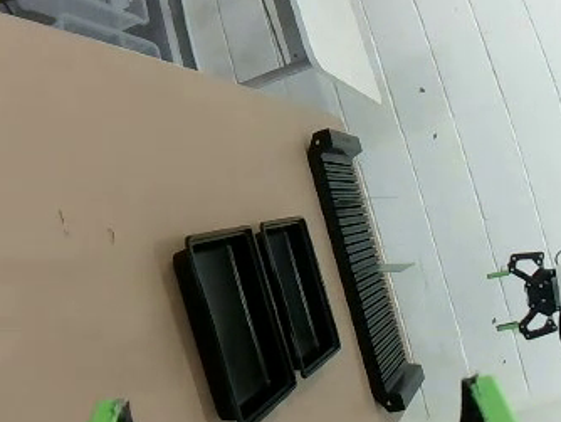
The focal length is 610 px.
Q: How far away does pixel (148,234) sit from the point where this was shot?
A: approx. 54 centimeters
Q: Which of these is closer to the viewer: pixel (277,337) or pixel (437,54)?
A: pixel (277,337)
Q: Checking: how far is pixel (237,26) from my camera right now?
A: approx. 244 centimeters
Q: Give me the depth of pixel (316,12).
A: approx. 134 centimeters
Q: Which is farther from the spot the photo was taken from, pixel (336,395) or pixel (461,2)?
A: pixel (461,2)
